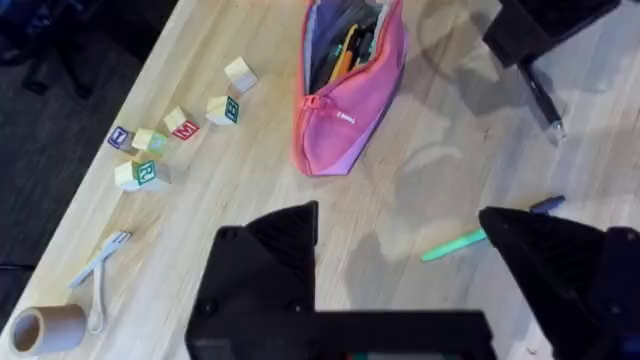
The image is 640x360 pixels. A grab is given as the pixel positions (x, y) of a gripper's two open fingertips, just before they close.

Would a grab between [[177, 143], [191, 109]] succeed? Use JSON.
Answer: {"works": true}

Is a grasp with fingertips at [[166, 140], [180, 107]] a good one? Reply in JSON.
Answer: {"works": false, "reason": "slips"}

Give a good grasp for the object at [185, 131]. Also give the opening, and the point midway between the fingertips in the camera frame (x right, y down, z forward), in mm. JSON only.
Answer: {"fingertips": [[172, 137], [200, 114]], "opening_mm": 53, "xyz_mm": [-188, -84, 524]}

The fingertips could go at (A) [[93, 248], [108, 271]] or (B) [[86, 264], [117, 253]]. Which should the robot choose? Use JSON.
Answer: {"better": "A", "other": "slips"}

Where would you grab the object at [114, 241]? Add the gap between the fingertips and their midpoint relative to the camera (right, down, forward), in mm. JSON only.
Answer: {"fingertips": [[95, 243], [108, 274]], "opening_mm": 54, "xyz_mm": [-301, 104, 510]}

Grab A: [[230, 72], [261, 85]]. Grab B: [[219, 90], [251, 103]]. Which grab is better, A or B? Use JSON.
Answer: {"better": "A", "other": "slips"}

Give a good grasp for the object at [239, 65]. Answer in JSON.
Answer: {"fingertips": [[230, 89], [259, 67]]}

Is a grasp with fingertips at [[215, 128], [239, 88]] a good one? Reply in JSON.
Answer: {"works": false, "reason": "blocked"}

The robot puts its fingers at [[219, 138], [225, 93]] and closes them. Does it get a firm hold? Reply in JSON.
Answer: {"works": true}

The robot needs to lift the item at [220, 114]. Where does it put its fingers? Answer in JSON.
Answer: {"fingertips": [[208, 125], [245, 103]]}

